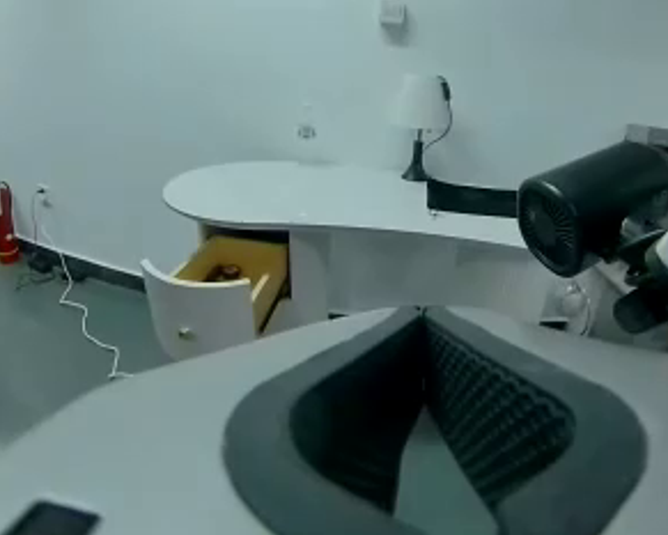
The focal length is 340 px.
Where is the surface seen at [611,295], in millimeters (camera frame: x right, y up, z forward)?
(1134, -200, 1222)

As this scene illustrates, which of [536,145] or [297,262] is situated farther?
[536,145]

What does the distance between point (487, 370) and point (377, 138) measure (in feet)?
4.105

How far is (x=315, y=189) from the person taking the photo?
1.035 metres

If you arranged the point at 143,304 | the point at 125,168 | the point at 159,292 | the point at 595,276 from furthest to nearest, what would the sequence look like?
the point at 143,304
the point at 125,168
the point at 595,276
the point at 159,292

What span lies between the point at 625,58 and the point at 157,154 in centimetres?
202.8

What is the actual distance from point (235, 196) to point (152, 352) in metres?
0.913

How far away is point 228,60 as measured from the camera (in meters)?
1.189

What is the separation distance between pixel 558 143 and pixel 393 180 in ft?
2.255

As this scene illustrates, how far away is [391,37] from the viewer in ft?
3.391

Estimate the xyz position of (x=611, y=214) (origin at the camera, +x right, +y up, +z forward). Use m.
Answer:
(0.165, 0.021, 0.168)

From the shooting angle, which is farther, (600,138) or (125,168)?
(125,168)

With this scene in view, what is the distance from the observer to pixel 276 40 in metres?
1.116

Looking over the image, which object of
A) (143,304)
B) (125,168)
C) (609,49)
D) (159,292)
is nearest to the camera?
(159,292)

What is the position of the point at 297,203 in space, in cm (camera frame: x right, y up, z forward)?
(-10.0, 16.6, 92.9)

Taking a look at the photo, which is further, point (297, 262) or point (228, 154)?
point (228, 154)

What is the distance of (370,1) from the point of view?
0.981 meters

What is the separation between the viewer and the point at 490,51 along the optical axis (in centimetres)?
98.4

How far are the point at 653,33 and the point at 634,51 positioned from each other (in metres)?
0.132

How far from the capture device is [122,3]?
1.157 m

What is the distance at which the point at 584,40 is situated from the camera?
0.878m

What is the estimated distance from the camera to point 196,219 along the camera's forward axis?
0.832m

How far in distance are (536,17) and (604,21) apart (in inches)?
12.10
